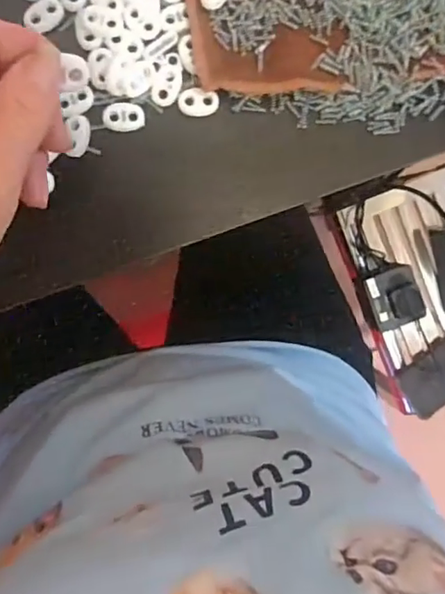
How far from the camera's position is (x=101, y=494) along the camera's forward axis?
0.318 meters

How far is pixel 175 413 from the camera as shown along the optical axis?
36.1 centimetres

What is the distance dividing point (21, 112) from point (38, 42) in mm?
33

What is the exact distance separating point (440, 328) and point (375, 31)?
57.3 centimetres

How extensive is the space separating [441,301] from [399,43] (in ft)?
1.816

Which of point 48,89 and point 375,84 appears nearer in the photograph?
point 48,89

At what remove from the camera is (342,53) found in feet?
0.958

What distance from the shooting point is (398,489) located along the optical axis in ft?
0.890

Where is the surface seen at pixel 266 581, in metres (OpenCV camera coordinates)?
(0.016, 0.107, 0.224)

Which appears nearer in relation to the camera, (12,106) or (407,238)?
(12,106)

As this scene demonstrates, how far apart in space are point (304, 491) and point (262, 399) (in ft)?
0.391

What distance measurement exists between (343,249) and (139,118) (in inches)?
21.17

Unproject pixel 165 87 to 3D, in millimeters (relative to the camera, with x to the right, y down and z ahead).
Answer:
(-31, -116, 279)

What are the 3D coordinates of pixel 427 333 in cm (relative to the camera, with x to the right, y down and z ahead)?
(29.2, 4.6, 79.1)

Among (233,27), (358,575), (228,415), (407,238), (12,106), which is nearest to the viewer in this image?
(12,106)

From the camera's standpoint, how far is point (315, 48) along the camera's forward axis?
0.952ft

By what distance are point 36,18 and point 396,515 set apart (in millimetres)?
299

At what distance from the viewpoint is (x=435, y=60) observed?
0.298 m

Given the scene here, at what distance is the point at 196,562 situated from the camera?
23.9cm

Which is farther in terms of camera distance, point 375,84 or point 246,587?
point 375,84

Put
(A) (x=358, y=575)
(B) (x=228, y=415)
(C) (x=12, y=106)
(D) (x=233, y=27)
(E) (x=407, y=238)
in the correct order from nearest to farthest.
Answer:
1. (C) (x=12, y=106)
2. (A) (x=358, y=575)
3. (D) (x=233, y=27)
4. (B) (x=228, y=415)
5. (E) (x=407, y=238)

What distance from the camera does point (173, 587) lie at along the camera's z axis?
23.0 centimetres

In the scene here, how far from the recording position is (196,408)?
14.44 inches
